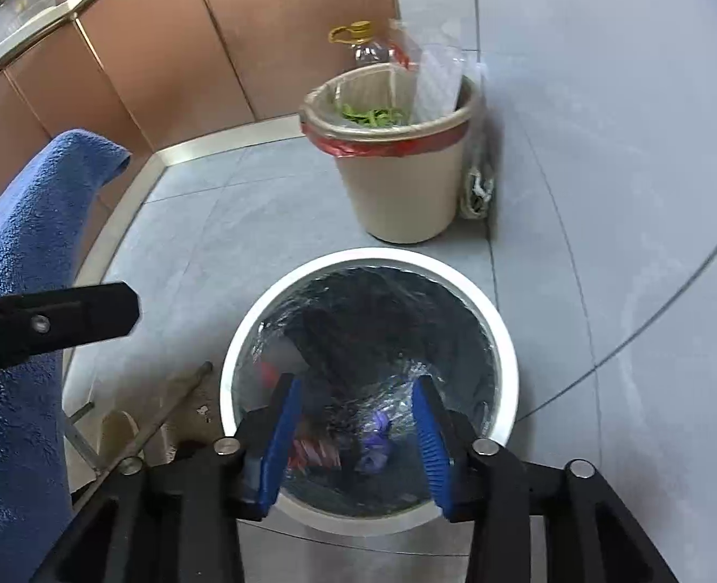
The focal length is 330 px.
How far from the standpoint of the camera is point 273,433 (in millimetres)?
81

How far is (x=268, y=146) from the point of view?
92.7 cm

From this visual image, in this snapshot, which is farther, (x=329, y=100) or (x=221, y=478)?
(x=329, y=100)

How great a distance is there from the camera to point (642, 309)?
0.128m

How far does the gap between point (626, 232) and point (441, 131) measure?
31.4cm

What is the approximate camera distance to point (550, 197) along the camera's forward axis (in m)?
0.272

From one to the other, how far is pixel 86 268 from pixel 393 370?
922 mm

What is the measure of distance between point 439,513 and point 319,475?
12.0 cm

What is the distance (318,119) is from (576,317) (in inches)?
16.49

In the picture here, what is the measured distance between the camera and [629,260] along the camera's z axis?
0.465 feet

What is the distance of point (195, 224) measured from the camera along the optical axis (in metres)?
0.809

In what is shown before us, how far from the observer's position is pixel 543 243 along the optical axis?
0.301 m

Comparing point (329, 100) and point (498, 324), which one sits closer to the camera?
point (498, 324)

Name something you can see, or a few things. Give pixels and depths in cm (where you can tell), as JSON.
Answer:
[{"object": "cluttered worktop", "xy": [25, 1]}, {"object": "red-and-white wrapper", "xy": [312, 451], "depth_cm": 30.7}, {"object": "purple wrapper", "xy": [374, 441], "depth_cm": 37.9}]

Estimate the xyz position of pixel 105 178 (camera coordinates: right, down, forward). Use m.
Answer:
(-0.277, -0.126, 0.273)

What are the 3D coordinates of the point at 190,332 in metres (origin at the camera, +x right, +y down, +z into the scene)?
(-0.352, 0.085, 0.631)

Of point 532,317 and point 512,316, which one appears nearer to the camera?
point 532,317

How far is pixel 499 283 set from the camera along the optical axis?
530 millimetres
